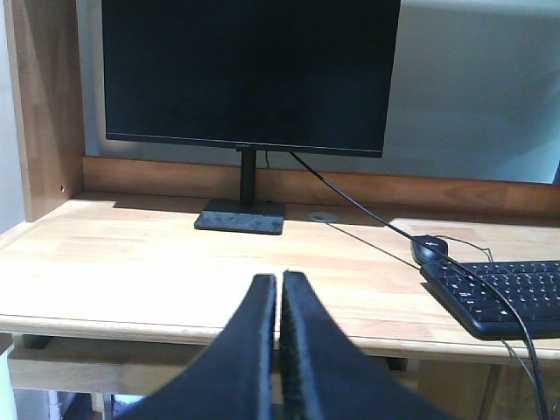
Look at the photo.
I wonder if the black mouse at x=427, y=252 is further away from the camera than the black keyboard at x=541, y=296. yes
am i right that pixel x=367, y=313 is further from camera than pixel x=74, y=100 no
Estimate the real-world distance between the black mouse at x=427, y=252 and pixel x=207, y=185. 50.9 cm
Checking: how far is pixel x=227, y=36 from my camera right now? 78.7 cm
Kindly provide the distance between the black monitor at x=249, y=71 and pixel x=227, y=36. 7.2 cm
